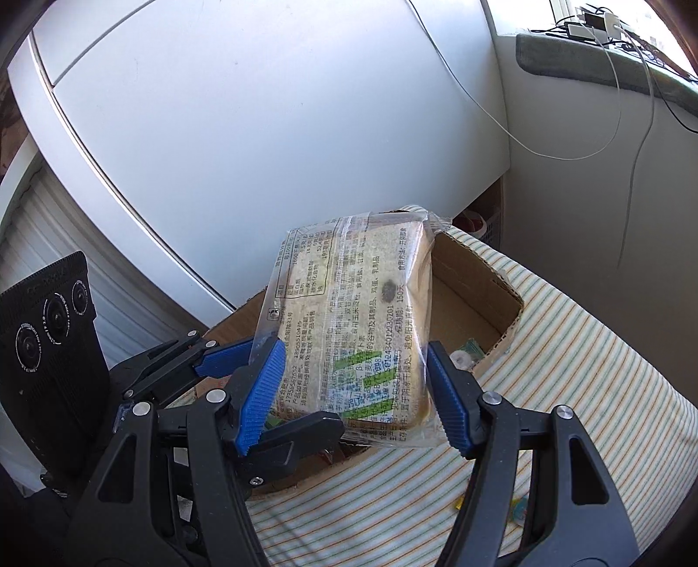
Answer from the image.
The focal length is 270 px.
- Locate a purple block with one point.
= not in this picture
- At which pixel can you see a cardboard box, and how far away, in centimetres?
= 476,284, 20 centimetres
